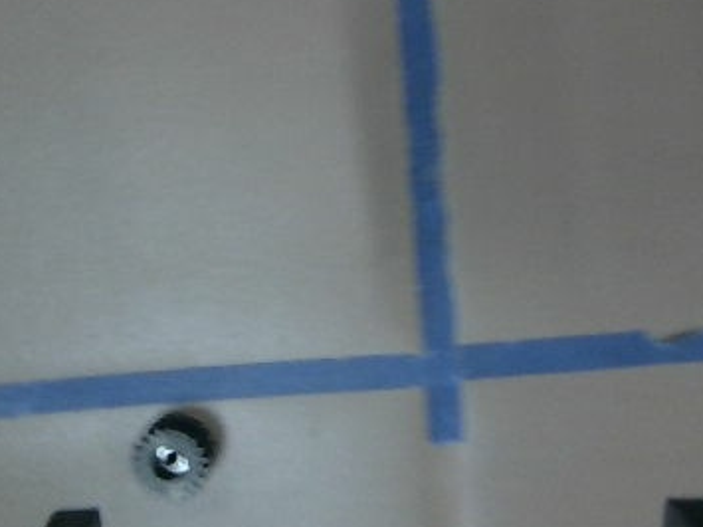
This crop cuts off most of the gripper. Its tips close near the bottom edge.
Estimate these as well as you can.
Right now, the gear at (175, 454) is 4.4 in from the gripper tips.
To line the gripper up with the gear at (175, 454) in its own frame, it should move 2.0 in to the left and 1.1 in down.
